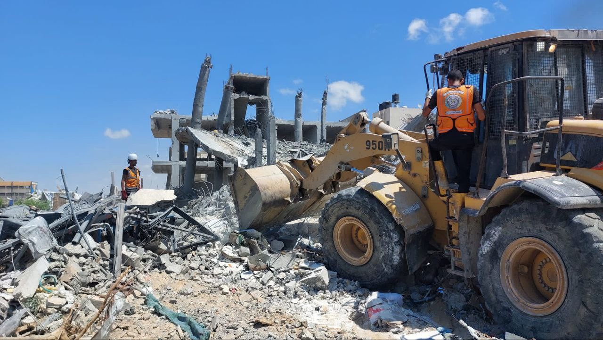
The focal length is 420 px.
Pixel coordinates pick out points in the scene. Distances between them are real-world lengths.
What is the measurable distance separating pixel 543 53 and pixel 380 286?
9.81ft

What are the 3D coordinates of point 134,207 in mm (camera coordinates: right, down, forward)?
(-2720, 615, 6859)

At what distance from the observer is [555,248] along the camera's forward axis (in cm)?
320

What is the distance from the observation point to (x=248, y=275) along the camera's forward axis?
5.77 m

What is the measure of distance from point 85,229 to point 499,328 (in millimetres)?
5591

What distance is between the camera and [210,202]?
1020 cm

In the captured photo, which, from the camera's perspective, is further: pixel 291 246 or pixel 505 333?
pixel 291 246

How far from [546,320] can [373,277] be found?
201 cm

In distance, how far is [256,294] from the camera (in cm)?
520

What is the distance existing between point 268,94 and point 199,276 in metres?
15.8

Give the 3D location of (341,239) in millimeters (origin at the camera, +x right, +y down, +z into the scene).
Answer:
(520, 893, 5418)

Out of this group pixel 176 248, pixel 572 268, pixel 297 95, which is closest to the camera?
pixel 572 268

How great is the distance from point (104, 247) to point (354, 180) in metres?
4.51

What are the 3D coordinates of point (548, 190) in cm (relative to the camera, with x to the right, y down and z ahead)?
(188, 15, 320)

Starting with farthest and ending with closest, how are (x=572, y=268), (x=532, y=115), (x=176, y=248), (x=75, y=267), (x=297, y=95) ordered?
1. (x=297, y=95)
2. (x=176, y=248)
3. (x=75, y=267)
4. (x=532, y=115)
5. (x=572, y=268)

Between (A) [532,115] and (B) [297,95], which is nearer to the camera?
(A) [532,115]

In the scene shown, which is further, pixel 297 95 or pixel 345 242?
pixel 297 95

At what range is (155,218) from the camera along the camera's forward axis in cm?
684

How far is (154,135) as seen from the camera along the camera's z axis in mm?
20891

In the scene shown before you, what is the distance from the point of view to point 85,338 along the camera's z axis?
376cm

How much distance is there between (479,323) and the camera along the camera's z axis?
4020 mm

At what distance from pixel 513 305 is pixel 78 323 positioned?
3.99 m

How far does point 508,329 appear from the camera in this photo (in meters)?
3.49
